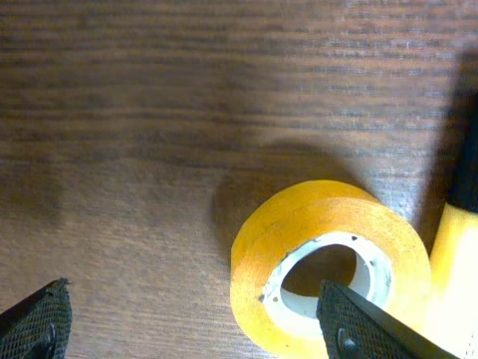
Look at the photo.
Operator: Listing them left to right as the camera sees them, which should I name first, the yellow highlighter at (473, 310) or the yellow tape roll at (323, 213)?
Robot: The yellow tape roll.
Operator: Suppose a light puff of air blows the yellow highlighter at (473, 310) slightly toward the camera's right. Do the yellow highlighter at (473, 310) and the yellow tape roll at (323, 213) end up closer together or further apart?
Robot: Further apart.
